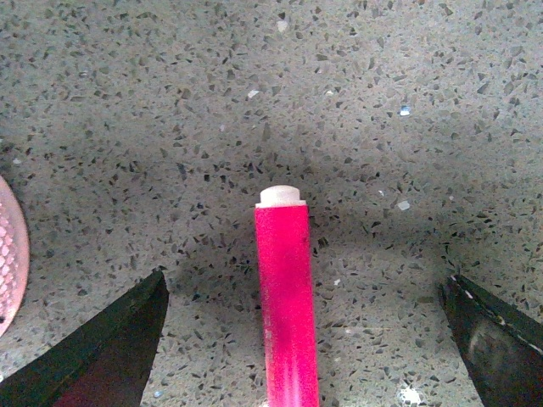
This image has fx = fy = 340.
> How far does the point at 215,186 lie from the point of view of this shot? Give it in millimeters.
Depth: 113 millimeters.
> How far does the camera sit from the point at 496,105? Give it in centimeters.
10.5 centimeters, roughly.
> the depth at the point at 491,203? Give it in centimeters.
Estimated at 10.7 centimeters.
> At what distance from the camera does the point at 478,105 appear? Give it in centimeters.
Roughly 10.6 centimeters from the viewpoint.
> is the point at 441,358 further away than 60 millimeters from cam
yes
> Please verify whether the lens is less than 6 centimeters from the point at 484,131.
no
